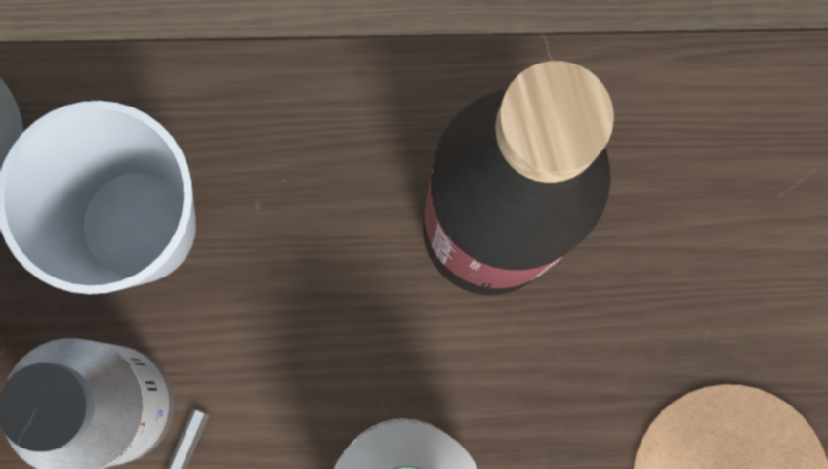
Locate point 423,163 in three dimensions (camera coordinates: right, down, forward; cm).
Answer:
(0.4, -3.1, 57.6)

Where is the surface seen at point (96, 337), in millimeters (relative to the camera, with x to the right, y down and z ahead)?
(-138, 45, 564)

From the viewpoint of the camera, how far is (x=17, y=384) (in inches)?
17.37

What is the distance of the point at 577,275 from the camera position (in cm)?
57.1

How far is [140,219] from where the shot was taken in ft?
1.86

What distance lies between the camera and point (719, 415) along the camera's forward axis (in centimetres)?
56.1

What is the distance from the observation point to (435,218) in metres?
0.46

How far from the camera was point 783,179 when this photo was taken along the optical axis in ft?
1.90

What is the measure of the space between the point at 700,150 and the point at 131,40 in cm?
25.9

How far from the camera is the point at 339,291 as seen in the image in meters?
0.57

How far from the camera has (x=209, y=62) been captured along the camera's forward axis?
0.58 m

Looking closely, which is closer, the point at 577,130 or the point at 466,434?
the point at 577,130

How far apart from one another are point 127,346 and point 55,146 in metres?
0.10

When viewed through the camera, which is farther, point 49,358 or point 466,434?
point 466,434

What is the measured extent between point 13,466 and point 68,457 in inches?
4.28

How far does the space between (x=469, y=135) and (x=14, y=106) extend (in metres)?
0.25

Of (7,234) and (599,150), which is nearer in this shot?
(599,150)

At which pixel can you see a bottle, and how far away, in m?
[519,179], 0.368 m
